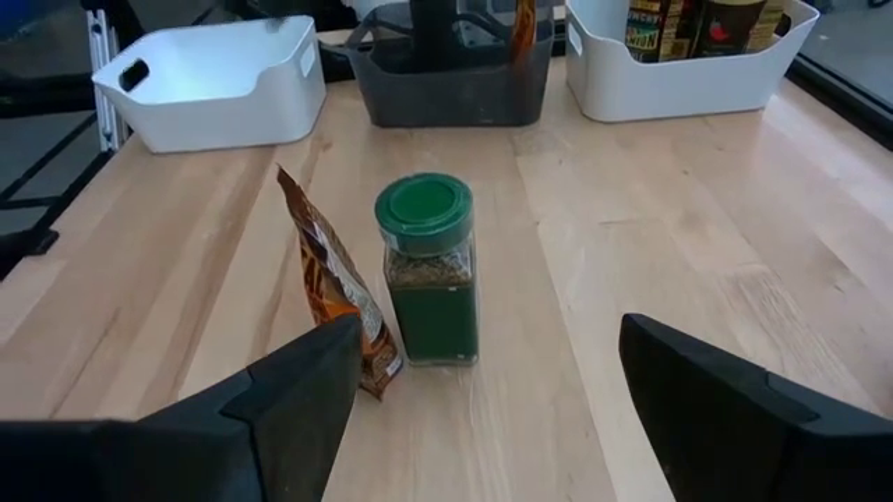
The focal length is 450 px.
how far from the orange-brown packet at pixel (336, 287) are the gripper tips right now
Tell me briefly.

About 9.9 centimetres from the orange-brown packet at pixel (336, 287).

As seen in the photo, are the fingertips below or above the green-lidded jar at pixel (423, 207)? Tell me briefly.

In the photo, the fingertips are below the green-lidded jar at pixel (423, 207).

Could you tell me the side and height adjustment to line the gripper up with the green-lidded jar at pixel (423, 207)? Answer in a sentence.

The offset is 2.2 centimetres to the left and 0.4 centimetres up.

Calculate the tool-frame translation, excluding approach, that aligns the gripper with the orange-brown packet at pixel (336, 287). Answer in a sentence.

The alignment correction needed for the orange-brown packet at pixel (336, 287) in the gripper's own frame is 5.7 centimetres to the left and 2.4 centimetres down.

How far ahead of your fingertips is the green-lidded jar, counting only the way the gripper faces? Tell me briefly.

About 10.1 centimetres.

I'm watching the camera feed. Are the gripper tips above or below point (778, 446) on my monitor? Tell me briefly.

In the camera image, the gripper tips are above point (778, 446).

